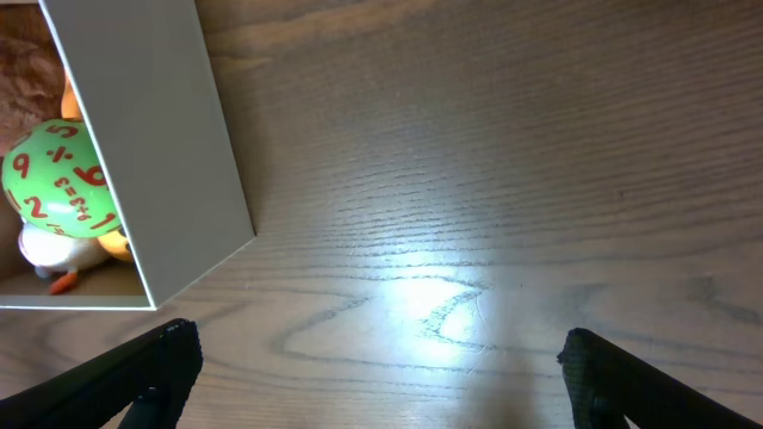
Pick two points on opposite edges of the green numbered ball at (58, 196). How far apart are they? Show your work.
True span ≈ 5.8 cm
Opposite edges: (33, 127), (73, 236)
Span in pixels = √((73 − 33)² + (236 − 127)²) = 116 px
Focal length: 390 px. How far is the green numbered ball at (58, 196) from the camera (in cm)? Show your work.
Distance = focal length × true span ÷ span in pixels = 390 × 5.8 ÷ 116 = 19.5 cm
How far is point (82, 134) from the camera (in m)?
0.199
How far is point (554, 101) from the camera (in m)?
0.221
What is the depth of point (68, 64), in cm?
17.7
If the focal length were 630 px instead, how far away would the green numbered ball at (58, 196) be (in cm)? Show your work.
Distance = focal length × true span ÷ span in pixels = 630 × 5.8 ÷ 116 = 31.5 cm
